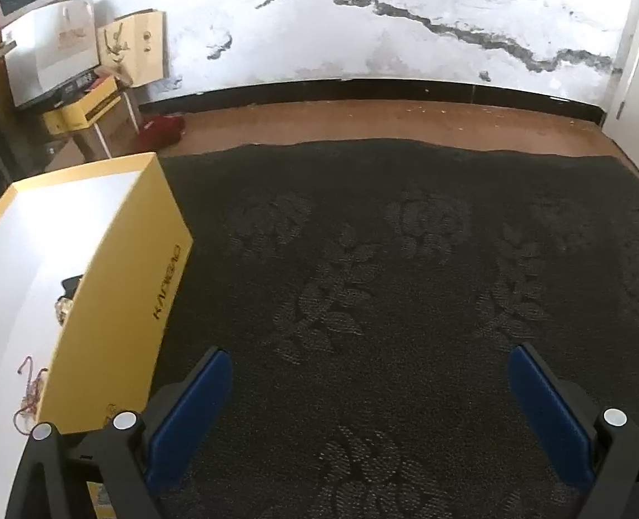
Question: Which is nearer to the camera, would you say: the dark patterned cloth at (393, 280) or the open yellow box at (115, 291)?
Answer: The open yellow box

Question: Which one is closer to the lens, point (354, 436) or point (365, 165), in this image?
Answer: Point (354, 436)

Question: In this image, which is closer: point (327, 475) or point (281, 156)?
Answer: Point (327, 475)

